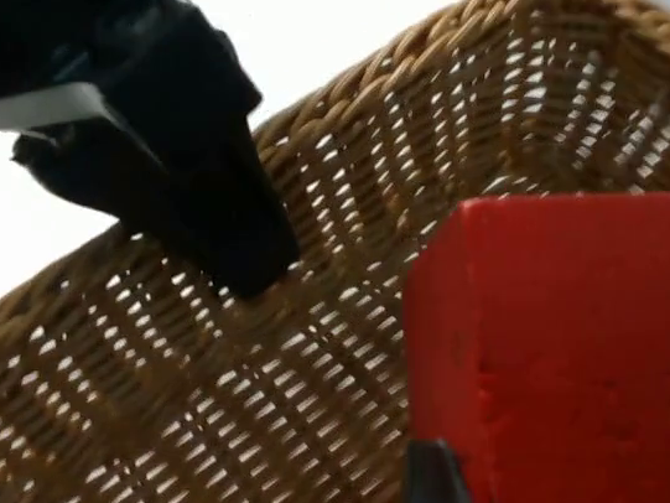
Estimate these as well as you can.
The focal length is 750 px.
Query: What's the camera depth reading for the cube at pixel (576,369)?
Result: 10.9 centimeters.
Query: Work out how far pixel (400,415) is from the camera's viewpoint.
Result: 28.8 centimeters.
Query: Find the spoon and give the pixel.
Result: Not in view.
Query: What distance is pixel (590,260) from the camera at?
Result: 11.1 centimeters.
